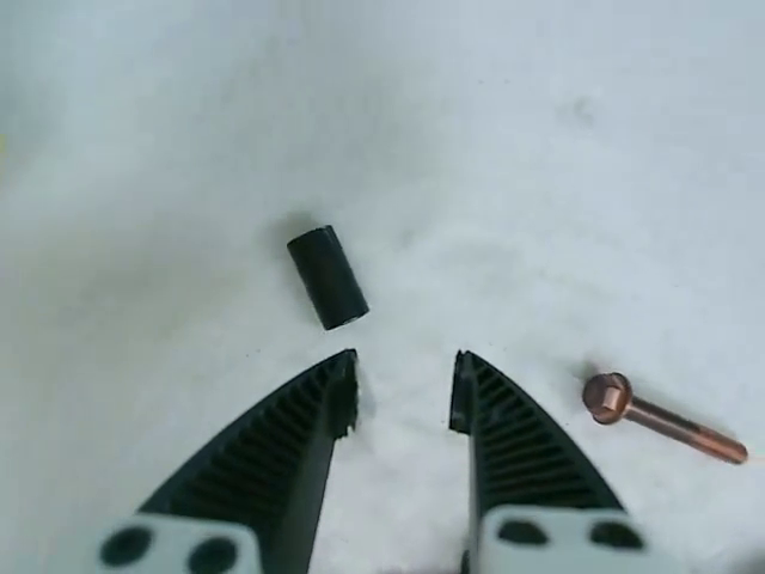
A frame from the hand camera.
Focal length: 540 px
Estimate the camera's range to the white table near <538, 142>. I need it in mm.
207
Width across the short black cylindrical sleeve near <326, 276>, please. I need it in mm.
17
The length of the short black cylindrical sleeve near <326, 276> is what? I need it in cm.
3.3
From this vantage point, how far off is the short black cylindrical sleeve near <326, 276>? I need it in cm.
18.1
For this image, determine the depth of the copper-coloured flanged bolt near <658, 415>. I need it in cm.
20.1
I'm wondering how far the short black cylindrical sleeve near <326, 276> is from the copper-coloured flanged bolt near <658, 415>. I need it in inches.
5.2
